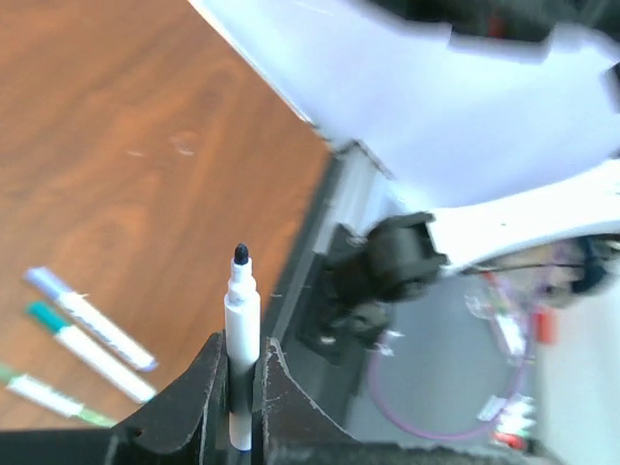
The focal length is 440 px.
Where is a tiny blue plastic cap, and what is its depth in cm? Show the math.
Pixel: (39, 277)
Edges: (31, 269), (61, 294)
Span in the image = √((61 − 31)² + (294 − 269)²) = 39 px
Real span ≈ 2.9 cm
Depth = focal length × real span ÷ span in the image = 440 × 2.9 ÷ 39 = 32.7 cm
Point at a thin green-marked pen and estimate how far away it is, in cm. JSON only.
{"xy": [19, 383], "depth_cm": 30.4}
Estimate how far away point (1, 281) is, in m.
0.324
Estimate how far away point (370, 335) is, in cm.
56.5
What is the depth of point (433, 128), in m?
0.671
